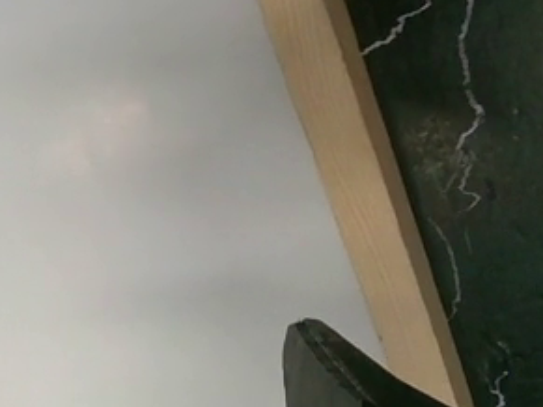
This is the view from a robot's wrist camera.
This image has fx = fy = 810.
[INFO] additional distance pixel x=27, y=351 beyond pixel x=90, y=174: 3.6 centimeters
[INFO] depth reading for pixel x=176, y=279: 24.7 centimeters
[INFO] distance camera to pixel x=152, y=32: 21.5 centimeters
[INFO] estimated depth of pixel x=4, y=223: 25.3 centimeters
[INFO] closest to lens, pixel x=204, y=297 or pixel x=542, y=75: pixel x=542, y=75
[INFO] distance pixel x=152, y=32 to pixel x=204, y=297: 8.2 centimeters
